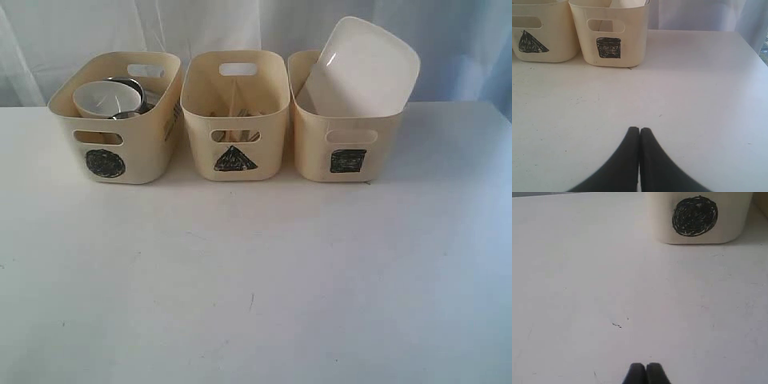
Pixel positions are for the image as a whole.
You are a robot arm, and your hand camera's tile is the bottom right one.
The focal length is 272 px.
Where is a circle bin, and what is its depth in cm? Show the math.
Location: (698, 218)
Edge pixels: (649, 216), (745, 216)
Size in the image = 745 − 649 = 96 px
Actual size ≈ 15.1 cm
Depth = focal length × actual size ÷ size in the image = 272 × 15.1 ÷ 96 = 42.8 cm
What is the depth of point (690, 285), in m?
0.38
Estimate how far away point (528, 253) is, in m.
0.47
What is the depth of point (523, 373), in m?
0.28
